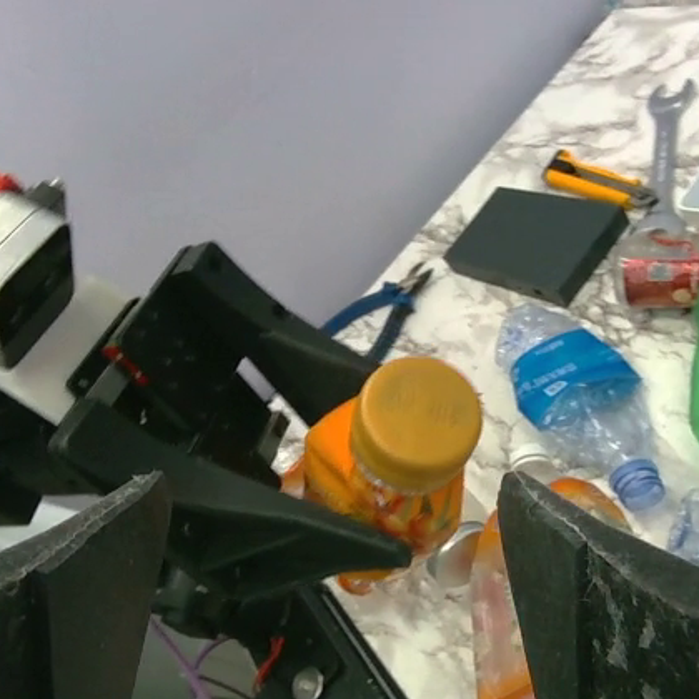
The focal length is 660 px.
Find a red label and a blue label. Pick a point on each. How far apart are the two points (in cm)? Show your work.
Red label: pixel (656, 282), depth ~ 47.9 cm
Blue label: pixel (571, 358), depth ~ 50.8 cm
Offset in the image plane ~ 7.7 cm
Depth offset = 50.8 - 47.9 = 2.9 cm
Straight-line distance = sqrt(offset in the image plane**2 + depth offset**2) = sqrt(7.7**2 + 2.9**2) = 8.2 cm
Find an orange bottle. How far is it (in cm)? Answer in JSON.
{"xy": [386, 456], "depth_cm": 19.4}
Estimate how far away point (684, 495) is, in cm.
43.7
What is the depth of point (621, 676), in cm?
8.1
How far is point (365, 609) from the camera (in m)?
0.55
